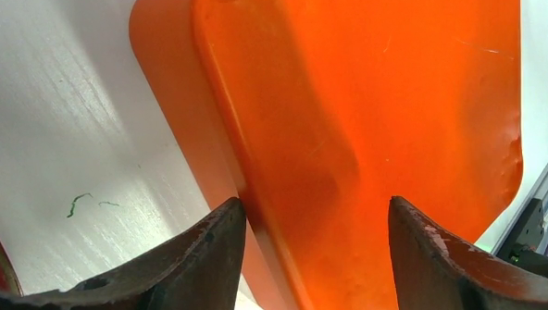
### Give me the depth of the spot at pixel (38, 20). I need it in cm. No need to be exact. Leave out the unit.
14

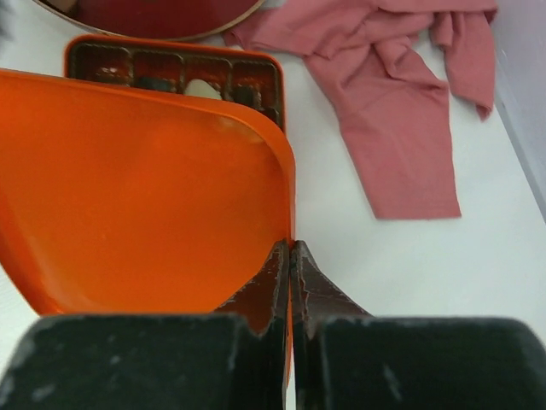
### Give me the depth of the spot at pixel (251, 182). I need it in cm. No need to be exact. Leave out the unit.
14

